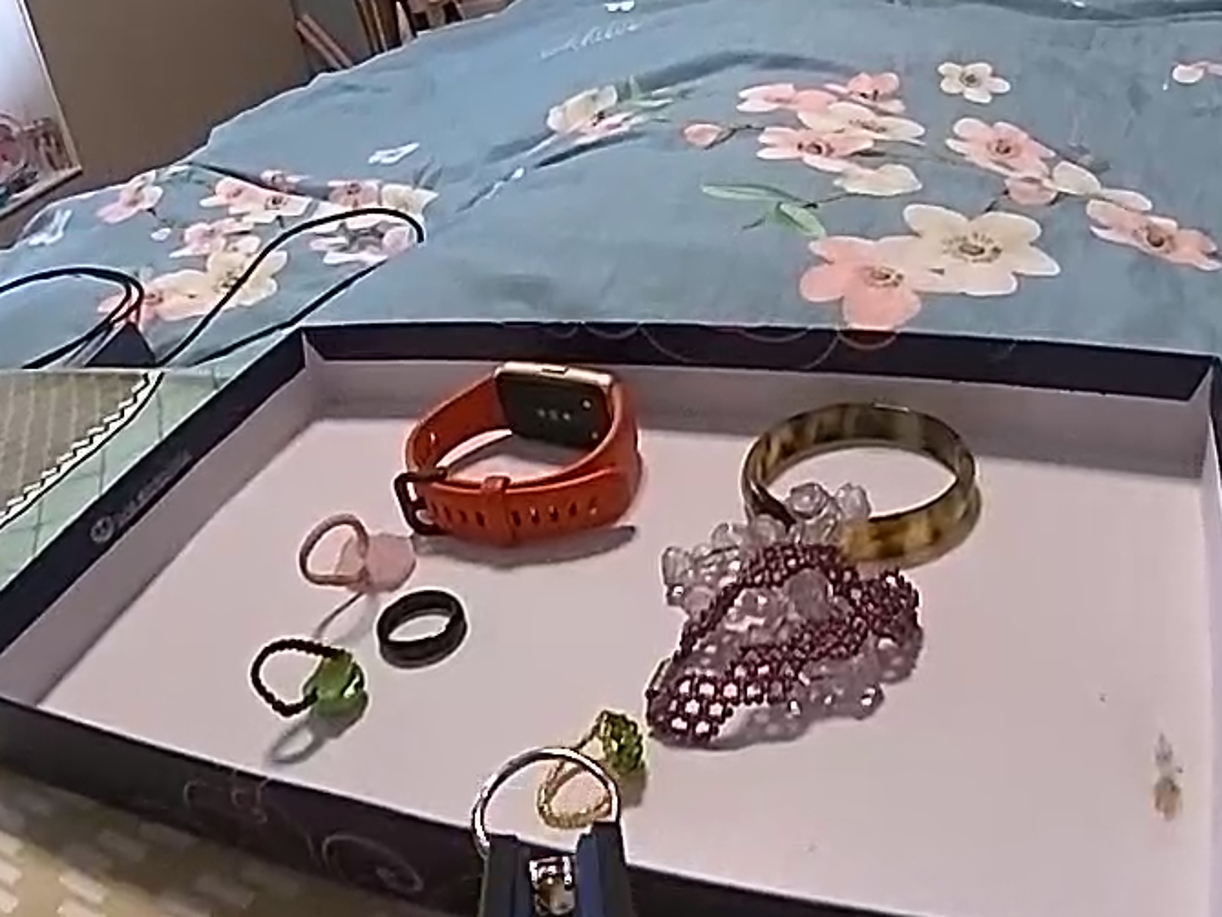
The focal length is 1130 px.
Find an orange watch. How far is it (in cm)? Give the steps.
Location: (581, 411)
Edges: (398, 475), (635, 431)
Span in pixels = √((635 - 398)² + (475 - 431)²) = 241 px
True span ≈ 6.6 cm
Distance from the camera = focal length · true span / span in pixels = 1130 · 6.6 / 241 = 30.9 cm
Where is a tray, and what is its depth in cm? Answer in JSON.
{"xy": [987, 848], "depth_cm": 19.6}
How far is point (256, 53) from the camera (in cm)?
265.3
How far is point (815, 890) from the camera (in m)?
0.198
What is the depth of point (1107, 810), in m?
0.195
